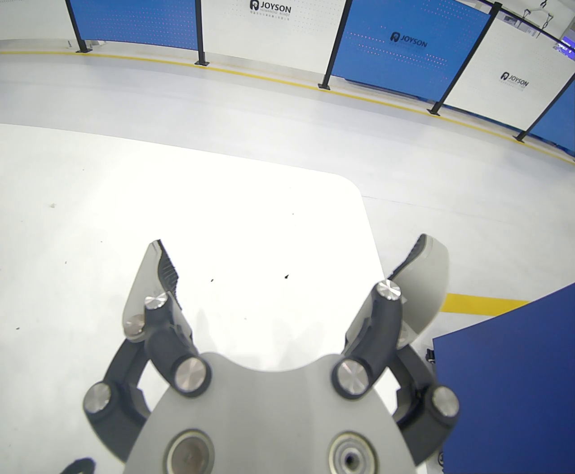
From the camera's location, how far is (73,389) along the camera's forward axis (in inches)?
7.02

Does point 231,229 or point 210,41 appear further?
point 210,41

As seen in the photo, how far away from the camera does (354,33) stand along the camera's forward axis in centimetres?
203.6

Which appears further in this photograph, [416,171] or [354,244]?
[416,171]

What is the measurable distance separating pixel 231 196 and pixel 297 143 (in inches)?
56.68

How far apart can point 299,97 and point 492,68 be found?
226.4 centimetres

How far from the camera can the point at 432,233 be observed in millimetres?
1289

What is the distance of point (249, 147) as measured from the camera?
151.7 centimetres

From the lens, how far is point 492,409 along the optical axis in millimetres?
492

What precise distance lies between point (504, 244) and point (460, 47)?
2195 mm

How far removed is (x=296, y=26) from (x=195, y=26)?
1.03 m

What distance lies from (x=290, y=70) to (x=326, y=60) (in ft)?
1.33

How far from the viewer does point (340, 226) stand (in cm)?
35.3

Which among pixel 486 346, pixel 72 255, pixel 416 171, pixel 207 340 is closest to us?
pixel 207 340

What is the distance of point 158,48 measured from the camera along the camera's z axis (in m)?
2.25

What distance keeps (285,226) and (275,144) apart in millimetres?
1404

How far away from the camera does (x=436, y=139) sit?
2.10 metres

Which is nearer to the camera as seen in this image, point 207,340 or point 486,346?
point 207,340

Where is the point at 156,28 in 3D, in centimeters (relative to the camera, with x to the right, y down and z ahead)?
(-126.5, -214.4, 208.6)

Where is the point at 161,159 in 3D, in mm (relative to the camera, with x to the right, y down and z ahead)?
(-209, -131, 381)

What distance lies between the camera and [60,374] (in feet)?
0.60

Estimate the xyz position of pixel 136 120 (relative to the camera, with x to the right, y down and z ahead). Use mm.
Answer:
(-1013, -805, 1507)

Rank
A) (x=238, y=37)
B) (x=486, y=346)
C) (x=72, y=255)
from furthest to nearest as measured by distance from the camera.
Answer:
(x=238, y=37) > (x=486, y=346) > (x=72, y=255)
